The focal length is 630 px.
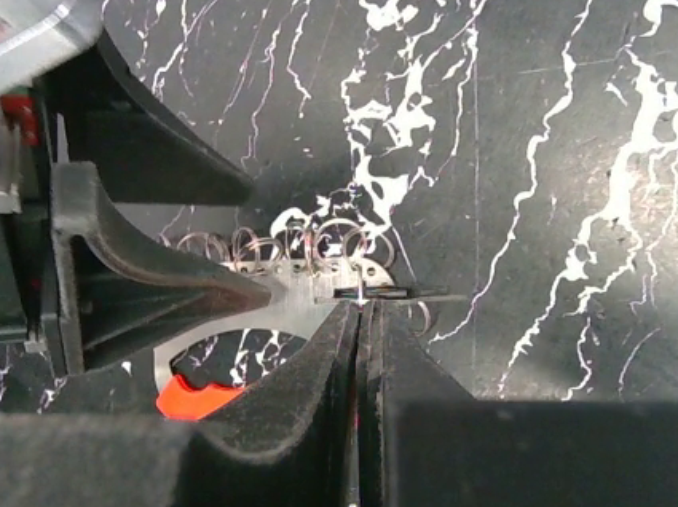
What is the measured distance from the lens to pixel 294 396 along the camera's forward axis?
8.7 centimetres

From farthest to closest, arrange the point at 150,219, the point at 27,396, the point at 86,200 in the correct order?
the point at 27,396 → the point at 150,219 → the point at 86,200

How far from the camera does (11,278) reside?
20.1 cm

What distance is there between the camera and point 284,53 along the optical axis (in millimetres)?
311

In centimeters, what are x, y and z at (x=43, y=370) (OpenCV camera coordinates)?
(-16.9, 6.7, 37.7)

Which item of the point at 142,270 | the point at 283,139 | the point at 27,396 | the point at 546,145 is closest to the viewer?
the point at 142,270

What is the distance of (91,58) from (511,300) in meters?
0.180

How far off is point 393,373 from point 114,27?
1.097 feet

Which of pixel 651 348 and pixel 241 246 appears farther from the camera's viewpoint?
pixel 241 246

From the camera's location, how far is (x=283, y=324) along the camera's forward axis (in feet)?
0.996

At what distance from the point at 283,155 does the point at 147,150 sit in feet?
0.237

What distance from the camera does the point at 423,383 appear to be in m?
0.091

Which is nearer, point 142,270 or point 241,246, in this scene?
point 142,270

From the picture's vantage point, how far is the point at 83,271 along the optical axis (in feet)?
0.697

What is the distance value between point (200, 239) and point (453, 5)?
0.169m

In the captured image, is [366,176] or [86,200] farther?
[366,176]

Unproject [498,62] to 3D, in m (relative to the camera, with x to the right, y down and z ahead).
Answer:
(0.068, -0.082, 0.262)

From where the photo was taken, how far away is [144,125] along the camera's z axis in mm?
244

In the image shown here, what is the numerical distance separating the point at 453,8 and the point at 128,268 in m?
0.178

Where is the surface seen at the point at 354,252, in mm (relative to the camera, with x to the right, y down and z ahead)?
(8, 0, 289)

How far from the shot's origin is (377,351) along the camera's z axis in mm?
107

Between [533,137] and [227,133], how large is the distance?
155mm

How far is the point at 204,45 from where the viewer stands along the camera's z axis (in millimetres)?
334
